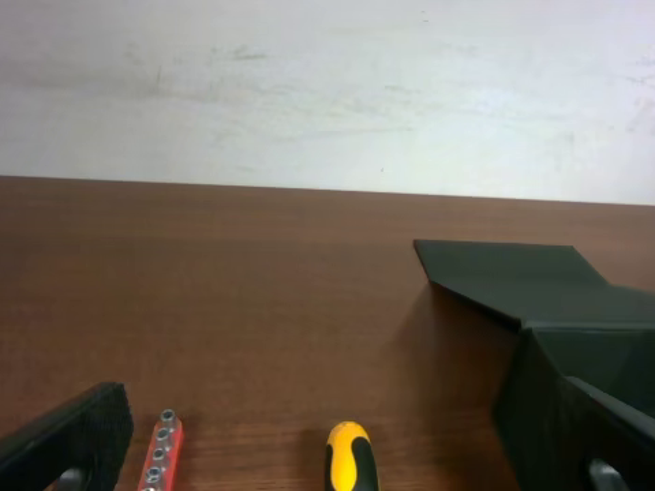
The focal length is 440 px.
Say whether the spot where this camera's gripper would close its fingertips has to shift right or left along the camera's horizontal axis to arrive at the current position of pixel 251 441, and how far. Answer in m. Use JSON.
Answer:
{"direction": "left", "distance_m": 0.050}

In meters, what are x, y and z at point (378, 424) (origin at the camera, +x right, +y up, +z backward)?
(0.035, -0.121, -0.297)

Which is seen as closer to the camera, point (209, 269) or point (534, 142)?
point (209, 269)

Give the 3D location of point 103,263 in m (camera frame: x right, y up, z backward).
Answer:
(-0.217, -0.018, -0.436)

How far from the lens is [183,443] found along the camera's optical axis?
0.27 metres

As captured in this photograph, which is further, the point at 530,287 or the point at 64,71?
the point at 64,71

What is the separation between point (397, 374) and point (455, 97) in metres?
0.40

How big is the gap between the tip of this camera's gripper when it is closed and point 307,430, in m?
0.21

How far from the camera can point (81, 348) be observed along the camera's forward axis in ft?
1.11

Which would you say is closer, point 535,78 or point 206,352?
point 206,352

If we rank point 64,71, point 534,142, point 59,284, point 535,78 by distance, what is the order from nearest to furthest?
point 59,284
point 64,71
point 535,78
point 534,142

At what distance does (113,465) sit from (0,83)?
2.006ft

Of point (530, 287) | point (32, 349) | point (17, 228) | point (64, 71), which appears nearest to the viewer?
point (32, 349)

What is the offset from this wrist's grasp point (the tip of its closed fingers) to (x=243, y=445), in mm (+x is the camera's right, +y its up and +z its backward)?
(-54, -90, -181)

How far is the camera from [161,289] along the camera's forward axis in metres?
0.41

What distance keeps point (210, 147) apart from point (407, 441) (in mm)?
454

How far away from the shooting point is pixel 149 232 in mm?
495

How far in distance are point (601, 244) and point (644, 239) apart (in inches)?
3.16

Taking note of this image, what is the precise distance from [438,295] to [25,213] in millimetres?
465

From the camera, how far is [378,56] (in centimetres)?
55.3

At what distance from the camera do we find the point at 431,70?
1.854 feet

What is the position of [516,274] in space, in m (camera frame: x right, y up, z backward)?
(0.207, -0.032, -0.476)

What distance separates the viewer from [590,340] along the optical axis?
27.3 cm

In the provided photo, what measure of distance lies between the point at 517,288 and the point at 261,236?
0.913 feet

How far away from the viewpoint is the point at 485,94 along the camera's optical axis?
23.07 inches

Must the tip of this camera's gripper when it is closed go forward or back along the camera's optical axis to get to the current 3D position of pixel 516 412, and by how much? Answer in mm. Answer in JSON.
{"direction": "forward", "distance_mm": 182}

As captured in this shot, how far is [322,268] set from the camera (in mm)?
459
